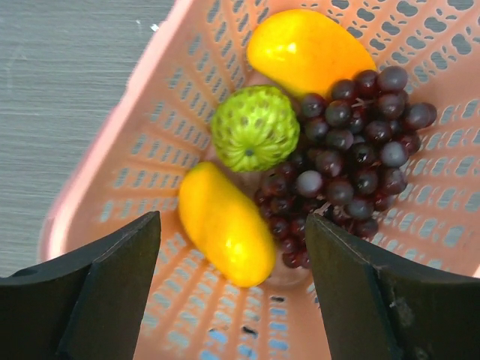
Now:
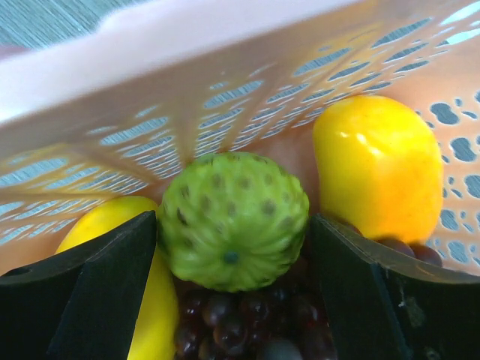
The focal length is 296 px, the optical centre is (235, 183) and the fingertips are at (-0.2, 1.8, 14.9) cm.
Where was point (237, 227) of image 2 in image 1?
[237, 137]
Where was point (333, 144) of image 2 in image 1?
[259, 62]
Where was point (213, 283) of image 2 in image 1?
[252, 168]
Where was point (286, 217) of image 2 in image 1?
[257, 120]
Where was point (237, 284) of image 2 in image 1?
[266, 163]
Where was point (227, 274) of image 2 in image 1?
[255, 161]
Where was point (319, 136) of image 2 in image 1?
[253, 62]
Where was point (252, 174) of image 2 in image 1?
[232, 106]
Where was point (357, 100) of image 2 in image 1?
[256, 30]
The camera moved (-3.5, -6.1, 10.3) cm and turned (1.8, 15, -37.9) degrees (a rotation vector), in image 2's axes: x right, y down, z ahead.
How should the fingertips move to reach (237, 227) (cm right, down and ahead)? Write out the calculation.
Same point in image 1: (237, 137)
Lens distortion: small
With the camera's turn undone = (237, 137) rotated by (-1.8, -15, 37.9) degrees = (190, 131)
Disparity in y = 131 - 227 = -96 px
Pixels from centre = 131 - 183 = -52 px
Depth = (focal length · move down - pixels from centre · move ahead) / disparity = (296 · (-6.1) - (-52) · 10.3) / (-96) = (-1805.6 - (-535.6)) / (-96) = -1270 / (-96) = 13.2 cm
Right of the camera = (x - centre x) · depth / focal length = (237 - 235) · 13.2 / 296 = 0.1 cm
Down from the camera = (y - centre y) · depth / focal length = (227 - 183) · 13.2 / 296 = 2.0 cm
Offset = (right, down, depth) - fingertips = (0.1, 2.0, 13.2) - (-0.2, 1.8, 14.9) = (0.3, 0.2, -1.7) cm
Between the fingers? maybe
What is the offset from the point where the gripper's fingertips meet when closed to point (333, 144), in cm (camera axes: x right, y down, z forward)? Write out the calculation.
Same point in image 1: (259, 62)
Lens distortion: small
With the camera's turn undone = (259, 62) rotated by (-1.8, -15, 37.9) degrees = (252, 89)
Disparity in x = 252 - 333 = -81 px
Pixels from centre = 252 - 235 = 17 px
Depth = (focal length · move right - pixels from centre · move ahead) / disparity = (296 · (-3.5) - 17 · 10.3) / (-81) = (-1036 - 175.1) / (-81) = -1211.1 / (-81) = 15.0 cm
Right of the camera = (x - centre x) · depth / focal length = (333 - 235) · 15.0 / 296 = 5.0 cm
Down from the camera = (y - centre y) · depth / focal length = (144 - 183) · 15.0 / 296 = -2.0 cm
Offset = (right, down, depth) - fingertips = (5.0, -2.0, 15.0) - (-0.2, 1.8, 14.9) = (5.2, -3.8, 0.1) cm
Between the fingers? no
